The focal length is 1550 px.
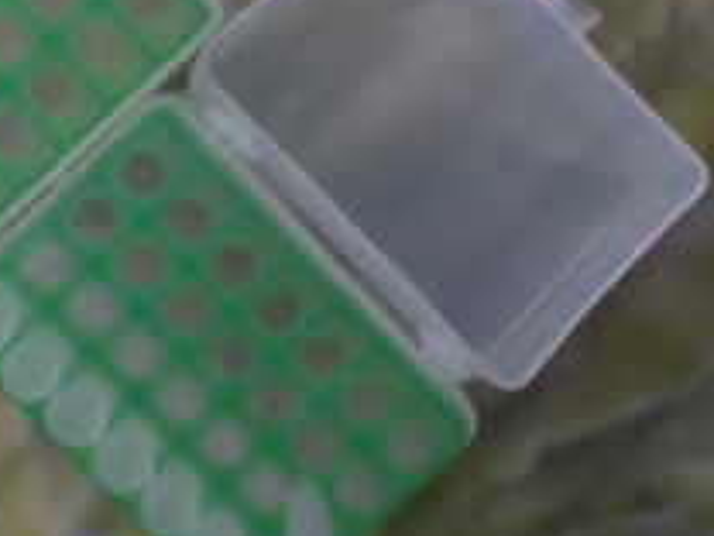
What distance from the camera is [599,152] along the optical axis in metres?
0.53

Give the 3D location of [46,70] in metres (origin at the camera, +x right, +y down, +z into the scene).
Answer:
(-0.079, -0.050, 0.392)

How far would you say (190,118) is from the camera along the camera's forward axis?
39.7 cm

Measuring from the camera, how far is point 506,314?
53.5 centimetres

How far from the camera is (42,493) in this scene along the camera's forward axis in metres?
0.55

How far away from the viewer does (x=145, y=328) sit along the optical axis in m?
0.41

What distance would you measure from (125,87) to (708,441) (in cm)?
26.2

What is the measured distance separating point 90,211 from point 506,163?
17.7cm

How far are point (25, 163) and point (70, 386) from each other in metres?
0.06

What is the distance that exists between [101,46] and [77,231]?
0.158ft

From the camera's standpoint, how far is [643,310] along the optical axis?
54.0cm

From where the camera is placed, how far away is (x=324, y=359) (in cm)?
40.8

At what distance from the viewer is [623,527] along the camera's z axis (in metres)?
0.55

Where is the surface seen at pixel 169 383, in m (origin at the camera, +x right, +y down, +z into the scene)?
(-0.049, 0.030, 0.407)

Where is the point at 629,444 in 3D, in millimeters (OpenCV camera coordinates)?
(96, 62, 549)

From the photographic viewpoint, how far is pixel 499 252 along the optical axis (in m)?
0.53

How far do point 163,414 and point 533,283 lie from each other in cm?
17.1

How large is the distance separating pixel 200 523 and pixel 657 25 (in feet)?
0.76
